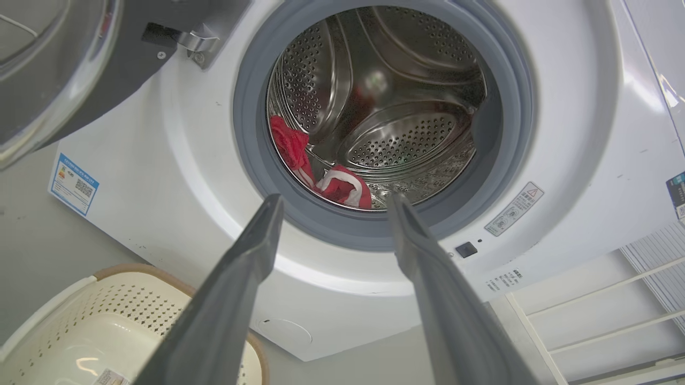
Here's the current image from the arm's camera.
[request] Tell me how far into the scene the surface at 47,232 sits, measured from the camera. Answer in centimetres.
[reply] 41.9 centimetres
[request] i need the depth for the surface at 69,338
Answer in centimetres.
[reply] 36.6 centimetres
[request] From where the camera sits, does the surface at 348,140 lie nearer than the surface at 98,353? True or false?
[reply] false
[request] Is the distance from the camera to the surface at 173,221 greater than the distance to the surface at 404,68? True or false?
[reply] false
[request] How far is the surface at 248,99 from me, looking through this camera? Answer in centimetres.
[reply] 31.3 centimetres
